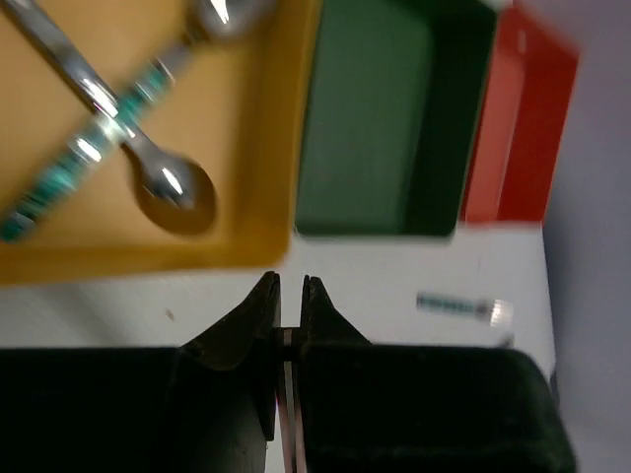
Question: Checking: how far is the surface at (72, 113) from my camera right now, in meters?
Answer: 0.205 m

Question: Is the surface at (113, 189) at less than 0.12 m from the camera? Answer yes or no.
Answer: No

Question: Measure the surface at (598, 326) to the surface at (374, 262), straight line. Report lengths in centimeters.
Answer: 55.4 cm

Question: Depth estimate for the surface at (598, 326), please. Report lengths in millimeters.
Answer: 679 mm

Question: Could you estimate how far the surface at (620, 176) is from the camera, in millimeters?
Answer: 491 mm

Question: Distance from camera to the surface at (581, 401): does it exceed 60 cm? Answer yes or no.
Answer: Yes

